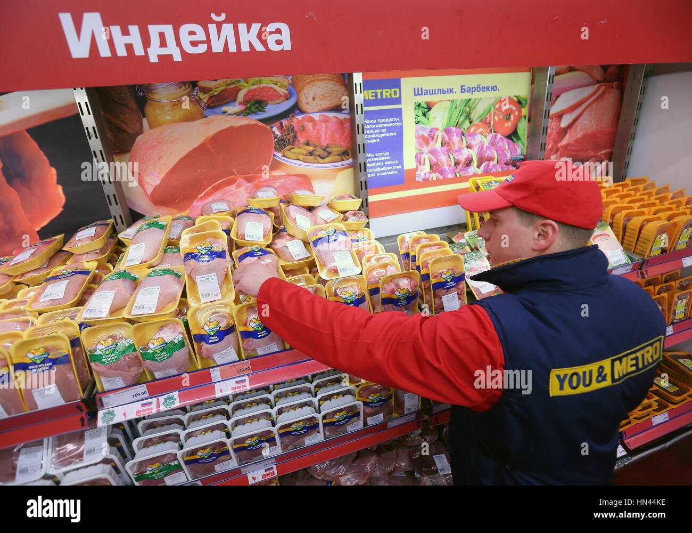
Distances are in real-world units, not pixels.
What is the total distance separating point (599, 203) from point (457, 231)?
1475mm

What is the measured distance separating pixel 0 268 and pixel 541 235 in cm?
217

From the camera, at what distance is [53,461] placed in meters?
1.23

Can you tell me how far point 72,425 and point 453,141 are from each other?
2475 mm

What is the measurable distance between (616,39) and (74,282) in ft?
7.20

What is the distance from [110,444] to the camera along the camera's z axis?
4.57ft

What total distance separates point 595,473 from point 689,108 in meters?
2.69

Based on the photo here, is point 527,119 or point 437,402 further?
point 527,119

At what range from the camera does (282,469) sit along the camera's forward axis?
4.94 ft

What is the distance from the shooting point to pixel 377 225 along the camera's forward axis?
234 centimetres

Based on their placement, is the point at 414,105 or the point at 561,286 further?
the point at 414,105

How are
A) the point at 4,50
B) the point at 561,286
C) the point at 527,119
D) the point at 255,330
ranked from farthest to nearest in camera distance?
the point at 527,119, the point at 255,330, the point at 561,286, the point at 4,50

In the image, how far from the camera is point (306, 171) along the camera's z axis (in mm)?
2055

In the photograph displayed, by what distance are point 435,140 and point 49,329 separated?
225 cm

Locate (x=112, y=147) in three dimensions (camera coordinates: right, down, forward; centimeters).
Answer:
(-114, -58, 167)

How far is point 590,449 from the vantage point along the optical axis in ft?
3.59

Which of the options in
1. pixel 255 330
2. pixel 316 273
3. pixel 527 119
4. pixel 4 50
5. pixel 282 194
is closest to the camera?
pixel 4 50

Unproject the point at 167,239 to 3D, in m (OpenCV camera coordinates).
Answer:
(-0.84, -0.13, 1.60)

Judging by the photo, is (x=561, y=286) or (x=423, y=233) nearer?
(x=561, y=286)

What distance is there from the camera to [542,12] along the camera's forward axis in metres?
1.03

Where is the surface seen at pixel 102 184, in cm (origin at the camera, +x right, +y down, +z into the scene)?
(-116, -39, 162)

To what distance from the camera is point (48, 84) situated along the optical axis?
0.69 metres

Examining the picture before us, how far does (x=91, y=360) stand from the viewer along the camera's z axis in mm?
1165
